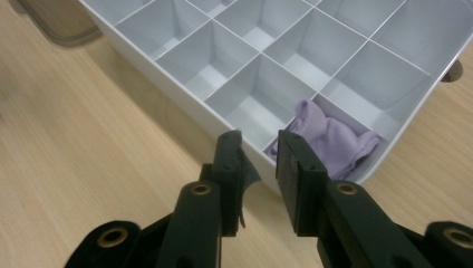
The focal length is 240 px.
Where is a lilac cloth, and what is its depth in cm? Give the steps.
Position in the image: (329, 140)
Edge pixels: (302, 101), (359, 161)
Span in pixels = √((359 - 302)² + (161 - 101)²) = 83 px
Real span ≈ 6.3 cm
Distance = focal length × real span / span in pixels = 240 × 6.3 / 83 = 18.2 cm
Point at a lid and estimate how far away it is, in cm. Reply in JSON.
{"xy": [60, 22], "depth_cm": 30.5}
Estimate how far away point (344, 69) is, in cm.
22.3
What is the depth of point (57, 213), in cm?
21.3
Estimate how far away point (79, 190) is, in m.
0.221
